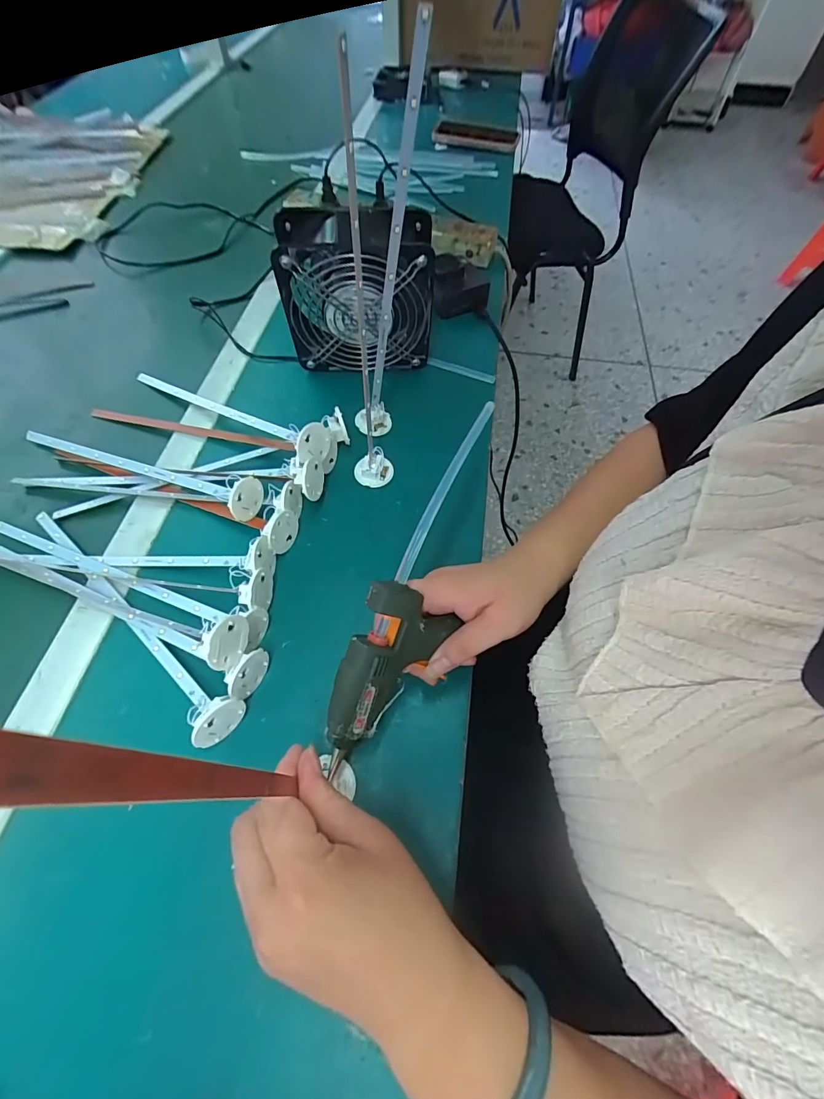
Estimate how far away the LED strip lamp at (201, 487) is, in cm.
41.3
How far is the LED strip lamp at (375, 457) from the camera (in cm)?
31.2
